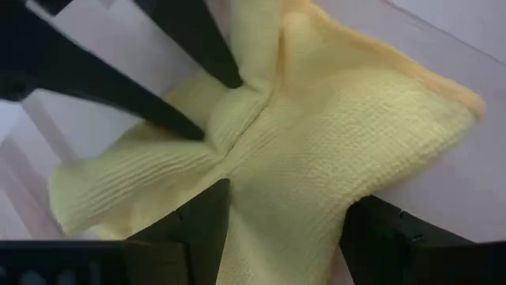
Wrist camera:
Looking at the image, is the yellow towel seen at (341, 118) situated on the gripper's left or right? right
